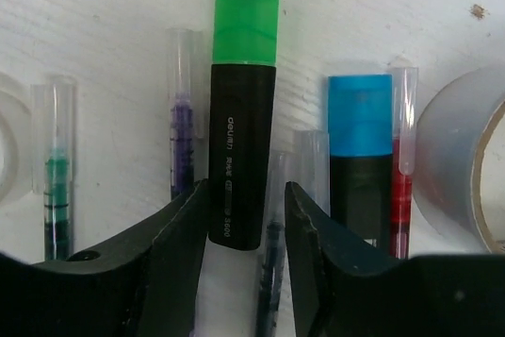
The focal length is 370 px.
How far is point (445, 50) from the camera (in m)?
0.159
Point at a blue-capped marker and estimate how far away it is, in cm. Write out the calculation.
Pixel: (359, 97)
Edges: (329, 164), (391, 163)
Apparent span = sqrt((391 - 329)**2 + (164 - 163)**2) = 62 px
Actual span ~ 2.5 cm
Distance from the camera = focal length * actual span / apparent span = 370 * 2.5 / 62 = 14.9 cm
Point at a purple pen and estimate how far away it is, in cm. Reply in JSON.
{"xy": [181, 40], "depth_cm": 15.3}
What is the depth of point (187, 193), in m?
0.129
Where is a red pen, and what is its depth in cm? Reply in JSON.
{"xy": [405, 77], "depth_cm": 15.1}
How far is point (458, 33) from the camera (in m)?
0.159
